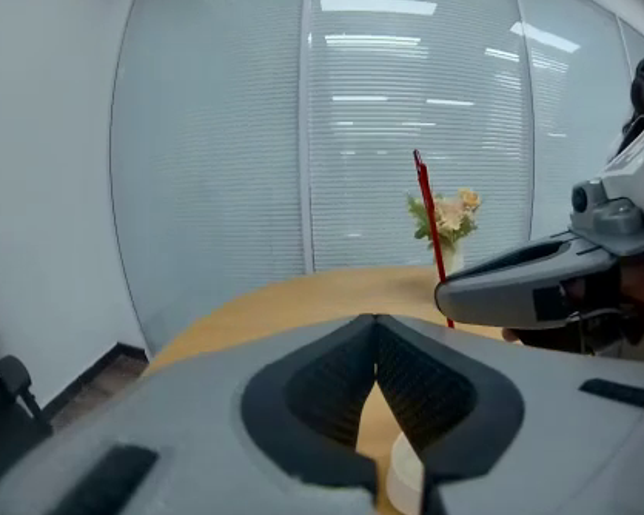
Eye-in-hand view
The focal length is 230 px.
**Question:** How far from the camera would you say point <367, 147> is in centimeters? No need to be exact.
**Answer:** 85 centimetres.

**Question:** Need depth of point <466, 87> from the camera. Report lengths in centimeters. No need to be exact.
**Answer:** 69 centimetres.

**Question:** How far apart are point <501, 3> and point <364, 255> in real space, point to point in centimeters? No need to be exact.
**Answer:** 147 centimetres.

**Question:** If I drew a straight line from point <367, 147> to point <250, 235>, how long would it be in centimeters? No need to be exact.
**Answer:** 64 centimetres.

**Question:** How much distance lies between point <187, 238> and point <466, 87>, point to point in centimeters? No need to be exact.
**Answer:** 147 centimetres.

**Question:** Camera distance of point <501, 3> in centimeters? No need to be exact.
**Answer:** 48 centimetres.

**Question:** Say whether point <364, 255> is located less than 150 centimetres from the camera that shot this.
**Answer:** Yes.

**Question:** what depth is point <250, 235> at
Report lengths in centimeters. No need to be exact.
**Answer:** 104 centimetres.

